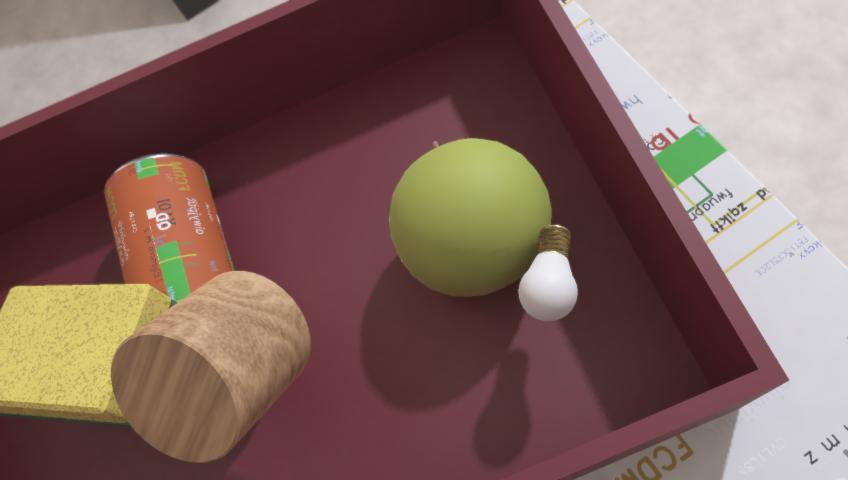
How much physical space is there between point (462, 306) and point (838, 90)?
125.9 centimetres

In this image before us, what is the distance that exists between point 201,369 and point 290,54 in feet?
0.652

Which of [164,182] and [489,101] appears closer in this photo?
[164,182]

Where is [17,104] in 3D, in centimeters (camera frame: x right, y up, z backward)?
(-94.0, 31.3, -164.8)

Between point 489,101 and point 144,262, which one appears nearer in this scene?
point 144,262

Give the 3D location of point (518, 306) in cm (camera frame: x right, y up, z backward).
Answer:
(4.8, -3.4, -36.0)

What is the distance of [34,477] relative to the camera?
1.216 ft

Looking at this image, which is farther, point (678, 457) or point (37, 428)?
point (37, 428)

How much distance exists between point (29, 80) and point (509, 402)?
5.574ft

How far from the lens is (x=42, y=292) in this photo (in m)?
0.337

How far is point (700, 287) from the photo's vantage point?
287 millimetres

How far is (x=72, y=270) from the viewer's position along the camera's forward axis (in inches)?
16.20

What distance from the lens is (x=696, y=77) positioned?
138.4 centimetres

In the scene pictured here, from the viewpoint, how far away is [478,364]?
13.90 inches

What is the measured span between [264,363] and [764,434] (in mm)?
225

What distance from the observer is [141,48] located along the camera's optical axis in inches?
64.78

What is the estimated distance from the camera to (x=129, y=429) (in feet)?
1.218
